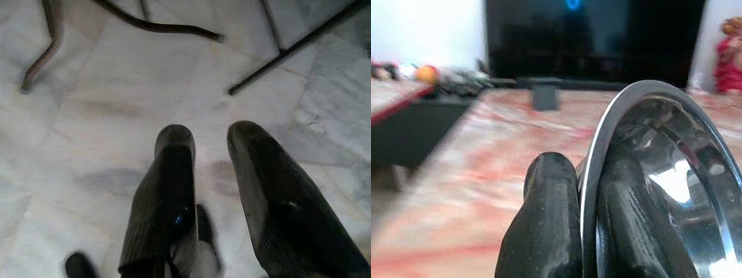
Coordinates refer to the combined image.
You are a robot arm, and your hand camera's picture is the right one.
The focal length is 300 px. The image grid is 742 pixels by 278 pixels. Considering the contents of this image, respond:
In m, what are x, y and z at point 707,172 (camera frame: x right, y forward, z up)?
(0.091, 0.178, -0.020)

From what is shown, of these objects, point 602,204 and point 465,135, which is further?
point 465,135

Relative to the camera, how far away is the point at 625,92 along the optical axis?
10.8 cm

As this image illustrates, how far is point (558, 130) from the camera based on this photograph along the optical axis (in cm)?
64.4

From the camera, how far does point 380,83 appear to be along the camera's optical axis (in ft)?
3.329

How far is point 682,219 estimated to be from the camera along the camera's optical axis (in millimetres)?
174

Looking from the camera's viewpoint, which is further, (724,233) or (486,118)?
(486,118)

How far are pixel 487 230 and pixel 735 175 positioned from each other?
25.8cm

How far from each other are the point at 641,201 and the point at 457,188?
0.391 metres

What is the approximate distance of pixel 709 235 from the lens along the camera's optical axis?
0.175 m

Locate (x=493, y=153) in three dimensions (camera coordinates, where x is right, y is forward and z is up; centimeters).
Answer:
(-11.1, 52.9, -2.5)

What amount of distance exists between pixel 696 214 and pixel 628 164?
0.402 ft

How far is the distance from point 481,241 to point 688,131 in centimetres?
24.6

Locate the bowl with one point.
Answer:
(690, 196)

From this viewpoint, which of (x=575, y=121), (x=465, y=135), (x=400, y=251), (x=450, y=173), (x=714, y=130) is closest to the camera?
(x=714, y=130)

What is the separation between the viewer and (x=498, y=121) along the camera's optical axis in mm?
695

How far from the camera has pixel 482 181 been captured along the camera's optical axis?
0.438 m

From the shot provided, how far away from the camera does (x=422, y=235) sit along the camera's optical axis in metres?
0.324
